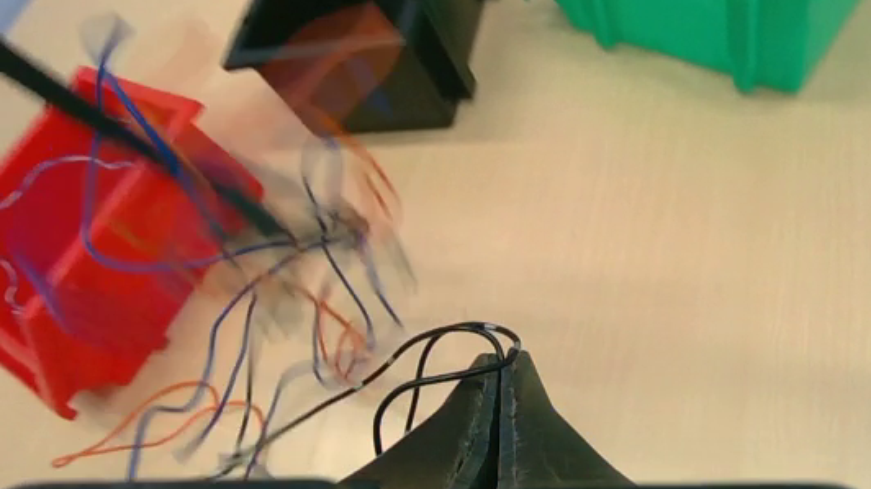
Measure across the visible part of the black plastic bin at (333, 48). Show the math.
Physical size ≈ 14.0 cm
Opposite edges: (248, 11), (480, 11)
Size in pixels = 480 - 248 = 232 px
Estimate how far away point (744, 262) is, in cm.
30.2
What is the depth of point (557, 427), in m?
0.098
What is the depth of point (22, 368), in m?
0.362
